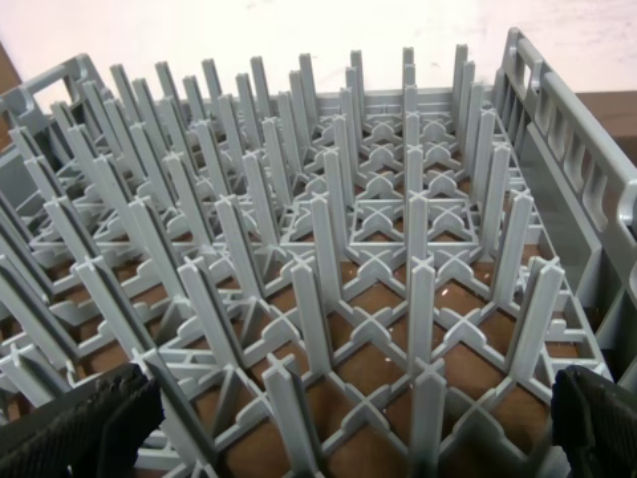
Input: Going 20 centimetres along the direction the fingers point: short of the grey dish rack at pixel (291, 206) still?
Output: Yes
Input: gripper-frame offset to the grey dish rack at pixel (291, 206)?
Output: 4.5 centimetres left; 6.2 centimetres down; 26.5 centimetres forward
